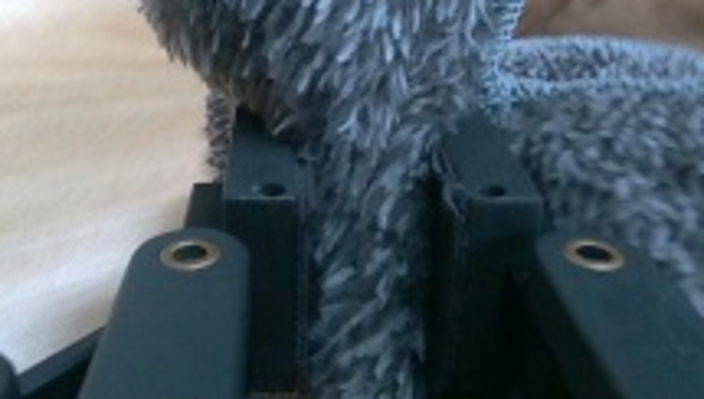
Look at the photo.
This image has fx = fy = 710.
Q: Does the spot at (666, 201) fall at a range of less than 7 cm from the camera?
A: No
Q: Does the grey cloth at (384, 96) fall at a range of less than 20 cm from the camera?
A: Yes
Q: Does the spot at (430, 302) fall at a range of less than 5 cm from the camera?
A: No
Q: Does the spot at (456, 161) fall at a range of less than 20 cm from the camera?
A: Yes
